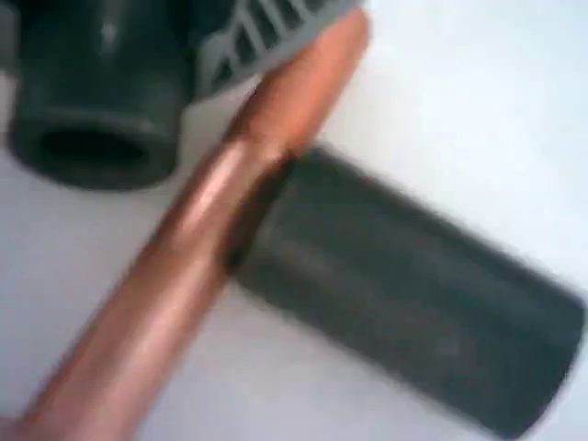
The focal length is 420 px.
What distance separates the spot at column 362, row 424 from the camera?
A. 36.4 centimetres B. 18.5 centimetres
B. 18.5 centimetres

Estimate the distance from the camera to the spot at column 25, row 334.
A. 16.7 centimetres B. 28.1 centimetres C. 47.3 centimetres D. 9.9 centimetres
A. 16.7 centimetres

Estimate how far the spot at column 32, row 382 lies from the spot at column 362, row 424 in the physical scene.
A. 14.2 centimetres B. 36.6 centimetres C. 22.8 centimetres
A. 14.2 centimetres

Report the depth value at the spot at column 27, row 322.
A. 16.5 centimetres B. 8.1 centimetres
A. 16.5 centimetres

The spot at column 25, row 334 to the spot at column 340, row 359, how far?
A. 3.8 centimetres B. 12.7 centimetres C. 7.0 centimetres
B. 12.7 centimetres

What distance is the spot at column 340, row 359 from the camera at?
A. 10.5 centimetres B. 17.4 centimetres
B. 17.4 centimetres

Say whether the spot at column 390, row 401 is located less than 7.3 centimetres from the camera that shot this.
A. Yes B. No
B. No

